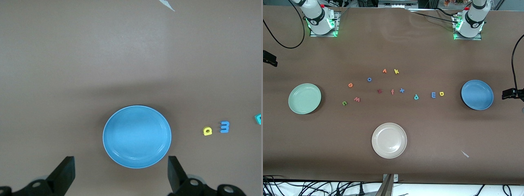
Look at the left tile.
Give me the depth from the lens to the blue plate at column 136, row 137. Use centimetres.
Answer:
~47.4 cm
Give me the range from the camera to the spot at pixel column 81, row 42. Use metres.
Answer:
~0.414 m
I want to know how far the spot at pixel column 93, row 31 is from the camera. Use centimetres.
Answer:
~40.9 cm
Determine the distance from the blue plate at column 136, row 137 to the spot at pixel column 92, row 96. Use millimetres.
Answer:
~177 mm
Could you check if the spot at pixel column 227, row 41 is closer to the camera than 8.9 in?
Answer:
no
